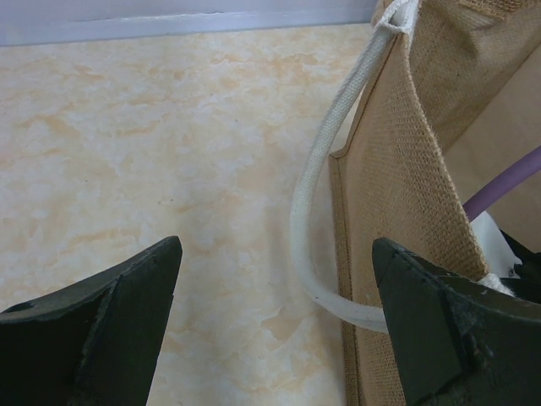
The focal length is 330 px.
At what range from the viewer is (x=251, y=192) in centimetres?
40.0

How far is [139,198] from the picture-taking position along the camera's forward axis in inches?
15.03

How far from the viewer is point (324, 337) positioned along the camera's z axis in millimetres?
330

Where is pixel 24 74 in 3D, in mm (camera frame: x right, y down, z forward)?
(-347, -178, 453)

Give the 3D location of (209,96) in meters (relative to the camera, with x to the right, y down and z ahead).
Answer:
(-0.092, -0.150, 0.464)

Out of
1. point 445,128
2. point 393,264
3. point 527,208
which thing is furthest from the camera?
point 445,128

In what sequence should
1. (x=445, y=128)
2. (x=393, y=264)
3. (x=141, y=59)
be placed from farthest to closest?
(x=141, y=59) → (x=445, y=128) → (x=393, y=264)

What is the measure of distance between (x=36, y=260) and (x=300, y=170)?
30.8 centimetres

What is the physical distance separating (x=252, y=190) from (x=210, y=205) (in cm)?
5.2

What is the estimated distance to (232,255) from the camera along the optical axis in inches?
14.20

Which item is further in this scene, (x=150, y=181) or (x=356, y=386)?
(x=150, y=181)

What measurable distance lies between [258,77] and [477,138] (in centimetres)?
30.7

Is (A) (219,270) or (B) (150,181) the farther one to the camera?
(B) (150,181)

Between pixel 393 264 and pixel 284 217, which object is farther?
pixel 284 217

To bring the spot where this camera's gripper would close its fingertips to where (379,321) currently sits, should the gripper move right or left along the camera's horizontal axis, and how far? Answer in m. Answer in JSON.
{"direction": "right", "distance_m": 0.057}

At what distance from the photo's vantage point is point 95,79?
1.511ft

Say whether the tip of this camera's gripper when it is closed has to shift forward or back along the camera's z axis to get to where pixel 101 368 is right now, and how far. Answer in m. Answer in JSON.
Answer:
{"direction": "back", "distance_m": 0.066}

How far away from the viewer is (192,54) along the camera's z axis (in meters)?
0.502

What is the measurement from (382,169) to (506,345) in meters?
0.152

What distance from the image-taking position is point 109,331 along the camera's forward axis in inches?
3.43

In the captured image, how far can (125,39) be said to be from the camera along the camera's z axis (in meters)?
0.506

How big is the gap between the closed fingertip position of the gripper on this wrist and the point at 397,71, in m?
0.118

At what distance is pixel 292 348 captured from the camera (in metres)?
0.323

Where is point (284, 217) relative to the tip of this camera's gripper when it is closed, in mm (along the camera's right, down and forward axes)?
(10, -2, 238)

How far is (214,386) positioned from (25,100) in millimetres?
430

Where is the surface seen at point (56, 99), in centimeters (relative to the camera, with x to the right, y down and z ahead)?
(-29.3, -14.0, 43.8)

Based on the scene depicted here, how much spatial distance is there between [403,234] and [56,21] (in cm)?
58.9
